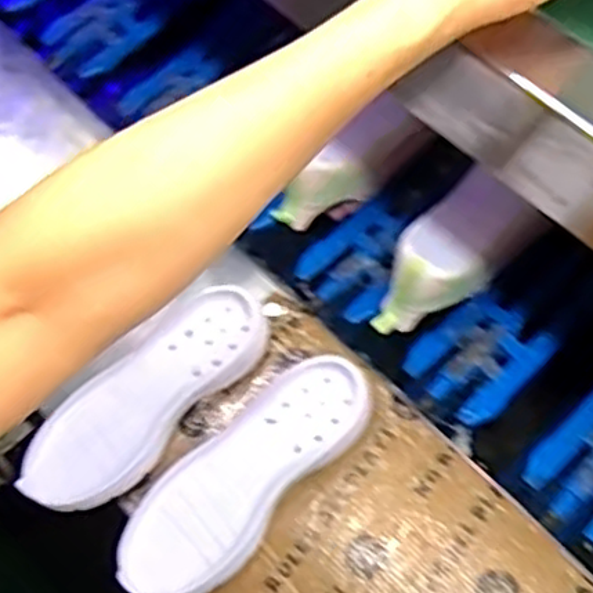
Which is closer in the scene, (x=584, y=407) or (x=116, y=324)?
(x=116, y=324)

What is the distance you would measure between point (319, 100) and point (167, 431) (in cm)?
41.1

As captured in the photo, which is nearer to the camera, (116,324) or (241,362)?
(116,324)

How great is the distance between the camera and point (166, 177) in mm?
344

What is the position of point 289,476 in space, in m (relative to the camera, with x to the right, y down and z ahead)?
(-0.006, 0.142, 0.668)

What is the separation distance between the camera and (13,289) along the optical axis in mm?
324

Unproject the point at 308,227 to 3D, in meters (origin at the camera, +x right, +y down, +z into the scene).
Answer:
(0.011, -0.065, 0.803)

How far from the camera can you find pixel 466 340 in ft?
2.534

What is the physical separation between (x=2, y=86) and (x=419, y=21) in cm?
62.7

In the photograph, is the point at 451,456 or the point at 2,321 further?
the point at 451,456

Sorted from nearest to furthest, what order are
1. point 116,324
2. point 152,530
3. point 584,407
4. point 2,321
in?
point 2,321 < point 116,324 < point 152,530 < point 584,407

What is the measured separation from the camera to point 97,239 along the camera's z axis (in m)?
0.339

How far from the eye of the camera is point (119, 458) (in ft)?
2.204

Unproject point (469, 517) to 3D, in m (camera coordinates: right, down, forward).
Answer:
(0.136, 0.175, 0.676)

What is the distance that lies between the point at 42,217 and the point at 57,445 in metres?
0.387

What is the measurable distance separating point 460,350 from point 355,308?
0.332 ft

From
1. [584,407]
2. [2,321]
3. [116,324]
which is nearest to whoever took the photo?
[2,321]

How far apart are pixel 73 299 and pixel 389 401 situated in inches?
16.66

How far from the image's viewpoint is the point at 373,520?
2.231ft

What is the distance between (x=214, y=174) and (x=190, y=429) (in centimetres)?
40.0

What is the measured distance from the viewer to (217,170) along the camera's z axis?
1.149 feet

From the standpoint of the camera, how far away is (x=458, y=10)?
348mm

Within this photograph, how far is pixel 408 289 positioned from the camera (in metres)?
0.721
